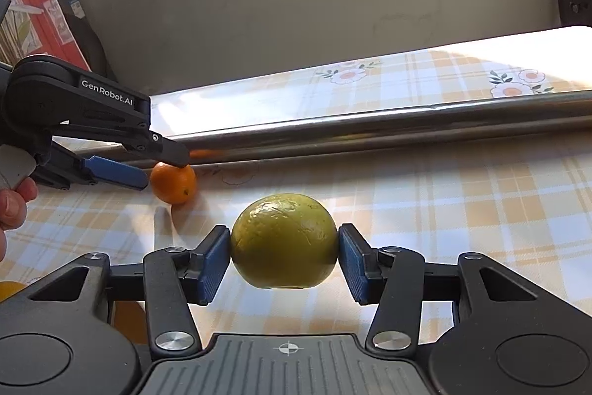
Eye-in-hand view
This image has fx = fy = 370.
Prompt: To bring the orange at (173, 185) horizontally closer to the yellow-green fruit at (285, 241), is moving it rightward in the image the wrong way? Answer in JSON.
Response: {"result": "no"}

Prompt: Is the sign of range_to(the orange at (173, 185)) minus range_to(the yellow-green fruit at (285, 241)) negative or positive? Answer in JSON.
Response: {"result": "positive"}

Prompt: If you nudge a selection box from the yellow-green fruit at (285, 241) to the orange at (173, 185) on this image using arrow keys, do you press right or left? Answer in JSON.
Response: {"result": "left"}

